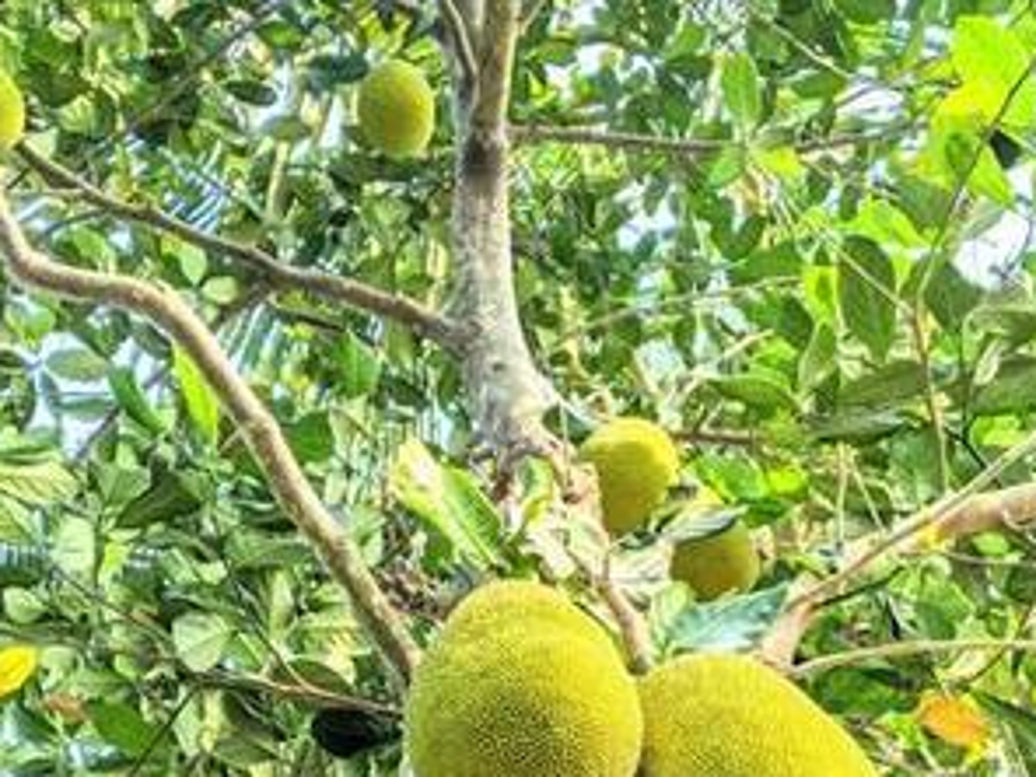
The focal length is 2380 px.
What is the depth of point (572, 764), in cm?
237.0
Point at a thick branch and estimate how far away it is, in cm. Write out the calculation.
Location: (257, 257)
Edges: (22, 155), (453, 334)
Span in the image = √((453 - 22)² + (334 - 155)²) = 467 px
Actual span ≈ 71.1 cm
Distance from the camera = focal length · actual span / span in the image = 2380 · 71.1 / 467 = 362.4 cm
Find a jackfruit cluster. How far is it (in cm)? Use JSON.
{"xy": [691, 764], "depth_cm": 245.8}
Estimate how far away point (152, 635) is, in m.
3.15
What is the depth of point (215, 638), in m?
3.04
